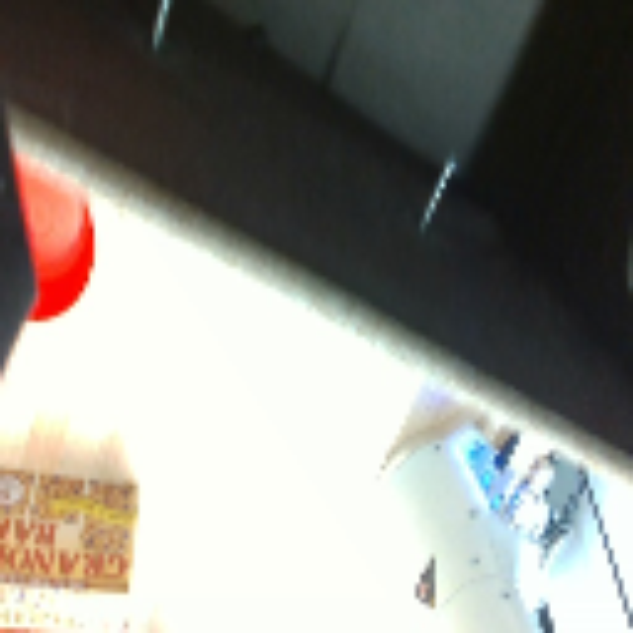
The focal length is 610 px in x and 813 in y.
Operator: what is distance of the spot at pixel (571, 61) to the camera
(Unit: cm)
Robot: ~35.8 centimetres
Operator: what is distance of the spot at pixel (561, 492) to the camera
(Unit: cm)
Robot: ~73.0 centimetres
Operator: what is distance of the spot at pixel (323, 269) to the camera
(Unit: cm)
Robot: ~19.1 centimetres
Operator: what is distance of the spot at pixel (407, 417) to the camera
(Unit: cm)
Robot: ~72.5 centimetres
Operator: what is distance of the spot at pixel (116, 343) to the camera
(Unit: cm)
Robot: ~63.5 centimetres
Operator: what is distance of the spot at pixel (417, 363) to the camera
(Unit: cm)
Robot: ~19.2 centimetres
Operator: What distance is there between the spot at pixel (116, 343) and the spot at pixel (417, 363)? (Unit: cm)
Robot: ~50.4 centimetres
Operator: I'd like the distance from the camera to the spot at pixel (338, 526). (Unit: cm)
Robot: ~76.5 centimetres
